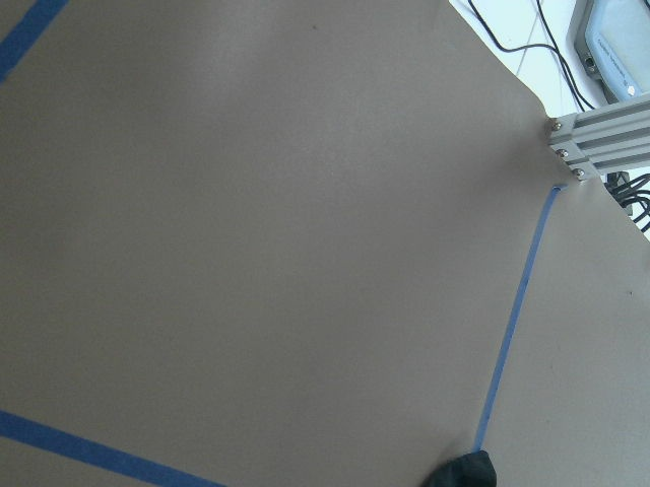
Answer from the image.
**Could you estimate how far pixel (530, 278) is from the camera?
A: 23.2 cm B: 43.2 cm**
B

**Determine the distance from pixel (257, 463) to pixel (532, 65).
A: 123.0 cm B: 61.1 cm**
B

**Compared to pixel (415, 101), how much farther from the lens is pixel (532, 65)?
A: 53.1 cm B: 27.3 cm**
B

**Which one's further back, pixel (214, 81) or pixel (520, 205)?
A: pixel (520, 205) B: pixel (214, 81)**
A

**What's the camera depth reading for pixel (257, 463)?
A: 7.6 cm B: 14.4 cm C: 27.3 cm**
C

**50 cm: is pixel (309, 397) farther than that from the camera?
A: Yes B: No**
B

